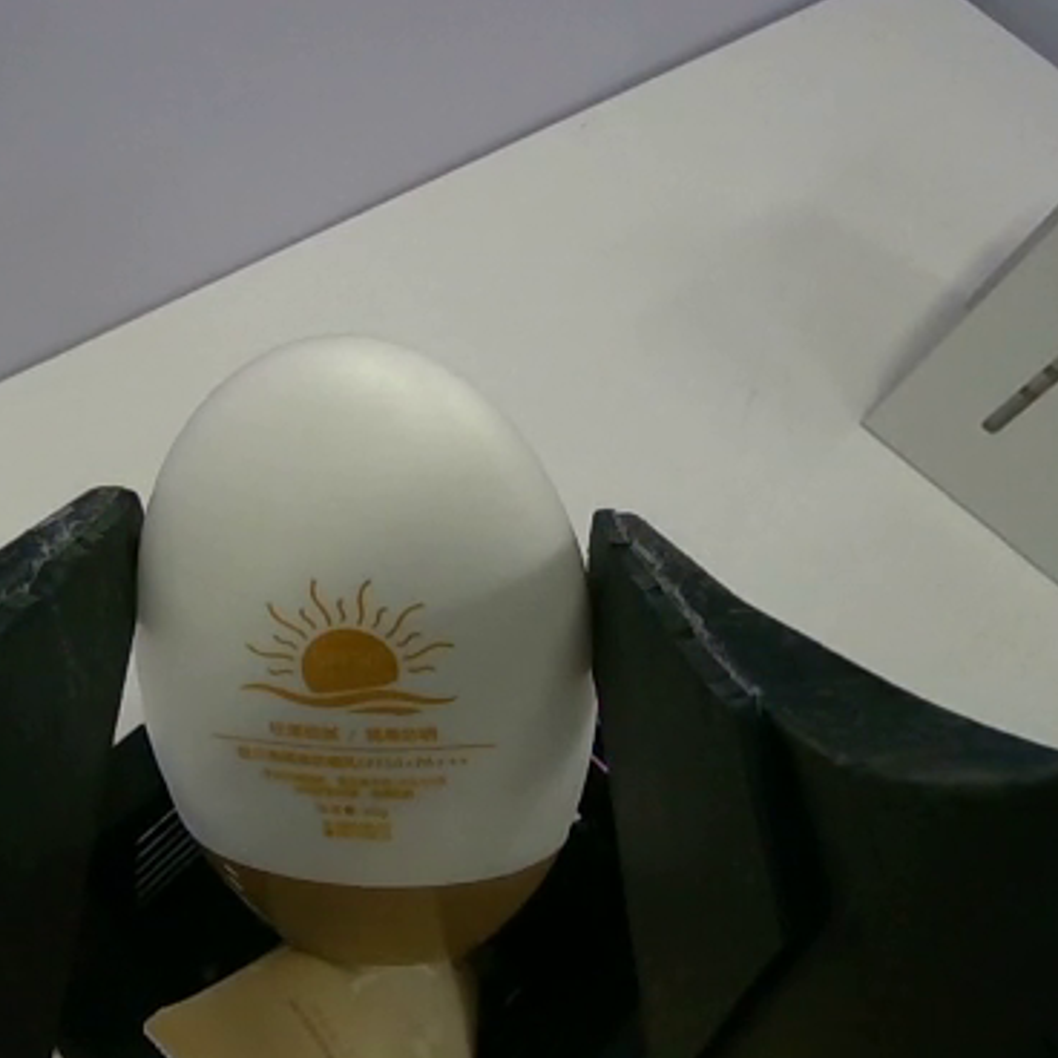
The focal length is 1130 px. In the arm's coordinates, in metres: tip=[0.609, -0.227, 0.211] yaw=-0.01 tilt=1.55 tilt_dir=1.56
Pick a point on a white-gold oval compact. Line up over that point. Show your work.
White-gold oval compact: at (366, 642)
Going straight down, the gripper lands at: (362, 536)
Gap right in the picture ≈ 0.000 m
Gap up in the picture ≈ -0.018 m
Picture right, in the arm's axes = (cos(yaw), sin(yaw)) = (cos(-0.01), sin(-0.01)) = (1.000, -0.010)
Picture up, in the arm's axes = (-sin(yaw), cos(yaw)) = (0.010, 1.000)
Move = gap right * picture right + gap up * picture up = 0.000 * (1.000, -0.010) + (-0.018) * (0.010, 1.000) = (0.000, -0.018) m
New position = tip + move = (0.609, -0.227) + (0.000, -0.018) = (0.609, -0.245) m
Distance to move = sqrt(0.000^2 + (-0.018)^2) = 0.018 m
Lined up already (within 0.02 m)? 0.018 < 0.02, so yes
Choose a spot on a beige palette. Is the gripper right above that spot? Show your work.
Beige palette: at (326, 1036)
Going straight down, the gripper lands at: (362, 536)
Gap right in the picture ≈ 0.005 m, after correcting for the viewing angle (in raw pixels, the point is left of the landing spot)
Gap up in the picture ≈ -0.052 m
Picture right, in the arm's axes = (cos(yaw), sin(yaw)) = (cos(-0.01), sin(-0.01)) = (1.000, -0.010)
Picture up, in the arm's axes = (-sin(yaw), cos(yaw)) = (0.010, 1.000)
Move = gap right * picture right + gap up * picture up = 0.005 * (1.000, -0.010) + (-0.052) * (0.010, 1.000) = (0.004, -0.052) m
New position = tip + move = (0.609, -0.227) + (0.004, -0.052) = (0.613, -0.279) m
Distance to move = sqrt(0.004^2 + (-0.052)^2) = 0.052 m
Lined up (within 0.02 m)? 0.052 >= 0.02, so no
